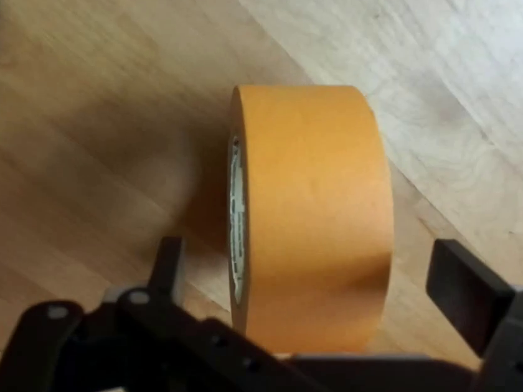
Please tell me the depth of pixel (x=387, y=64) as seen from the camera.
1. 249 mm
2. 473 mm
1.
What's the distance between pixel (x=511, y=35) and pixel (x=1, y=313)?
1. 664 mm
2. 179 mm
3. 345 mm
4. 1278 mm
3.
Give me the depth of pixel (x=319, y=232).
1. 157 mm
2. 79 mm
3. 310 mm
1.
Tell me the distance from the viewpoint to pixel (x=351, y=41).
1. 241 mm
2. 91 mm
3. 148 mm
1.
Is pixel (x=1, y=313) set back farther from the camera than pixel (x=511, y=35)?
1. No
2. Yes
2.
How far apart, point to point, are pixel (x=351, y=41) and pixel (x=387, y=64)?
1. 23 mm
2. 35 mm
1.
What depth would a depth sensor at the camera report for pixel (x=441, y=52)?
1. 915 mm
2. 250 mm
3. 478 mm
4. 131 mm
2.
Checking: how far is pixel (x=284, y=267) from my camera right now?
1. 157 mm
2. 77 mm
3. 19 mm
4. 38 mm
1.
